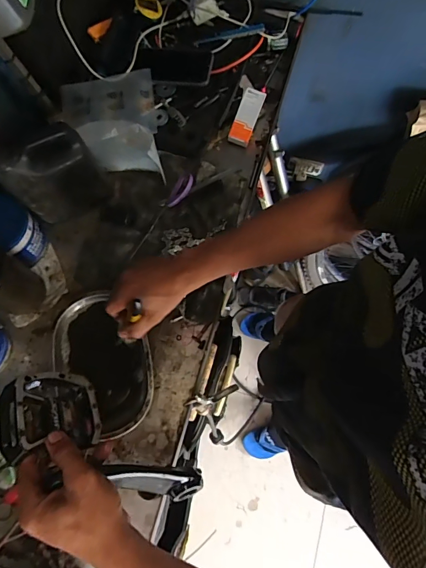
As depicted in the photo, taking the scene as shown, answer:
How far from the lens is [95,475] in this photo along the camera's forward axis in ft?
1.250

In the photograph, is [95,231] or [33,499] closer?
[33,499]

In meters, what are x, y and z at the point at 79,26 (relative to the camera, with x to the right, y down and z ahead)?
(-0.241, -0.463, 0.655)

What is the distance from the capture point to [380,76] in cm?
86.1

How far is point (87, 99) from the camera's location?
61.6 centimetres

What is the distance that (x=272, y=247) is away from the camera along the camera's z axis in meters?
0.484

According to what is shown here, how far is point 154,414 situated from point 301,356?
257mm

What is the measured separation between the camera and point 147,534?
54.8cm

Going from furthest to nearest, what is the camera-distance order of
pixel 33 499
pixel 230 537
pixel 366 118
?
pixel 230 537, pixel 366 118, pixel 33 499

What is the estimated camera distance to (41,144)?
511 millimetres

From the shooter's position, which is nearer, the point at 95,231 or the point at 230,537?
the point at 95,231

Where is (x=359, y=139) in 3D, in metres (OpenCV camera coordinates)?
(0.435, -0.432, 1.078)

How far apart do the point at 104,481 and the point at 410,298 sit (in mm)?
329

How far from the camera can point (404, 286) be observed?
0.983ft

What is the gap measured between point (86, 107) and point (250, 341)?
1022 mm

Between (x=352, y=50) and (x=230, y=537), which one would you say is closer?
(x=352, y=50)

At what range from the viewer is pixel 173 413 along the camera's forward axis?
0.596m

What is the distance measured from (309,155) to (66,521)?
1.151 m

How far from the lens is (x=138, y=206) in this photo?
2.242 feet

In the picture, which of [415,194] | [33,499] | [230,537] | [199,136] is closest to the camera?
[415,194]

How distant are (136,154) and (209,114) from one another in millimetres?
151

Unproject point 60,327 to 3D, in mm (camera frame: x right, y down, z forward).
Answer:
(-247, 69, 621)

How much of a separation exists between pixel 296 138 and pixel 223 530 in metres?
1.309
